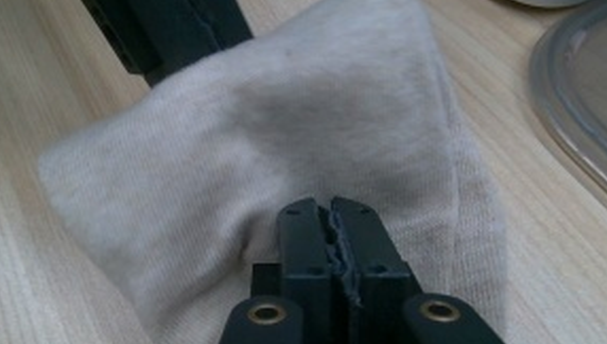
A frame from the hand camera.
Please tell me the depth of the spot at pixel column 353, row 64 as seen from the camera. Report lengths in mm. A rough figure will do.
Depth: 91 mm.
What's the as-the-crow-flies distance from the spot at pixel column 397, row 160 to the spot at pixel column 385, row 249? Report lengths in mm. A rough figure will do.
The distance is about 29 mm.
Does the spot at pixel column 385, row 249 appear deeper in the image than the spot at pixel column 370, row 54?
Nope
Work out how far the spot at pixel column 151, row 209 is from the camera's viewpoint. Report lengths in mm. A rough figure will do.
I'd say 86 mm.
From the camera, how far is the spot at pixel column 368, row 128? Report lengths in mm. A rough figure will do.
Looks like 95 mm.
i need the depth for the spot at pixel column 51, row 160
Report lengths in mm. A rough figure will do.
The depth is 87 mm.
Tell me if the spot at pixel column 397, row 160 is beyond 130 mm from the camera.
Nope
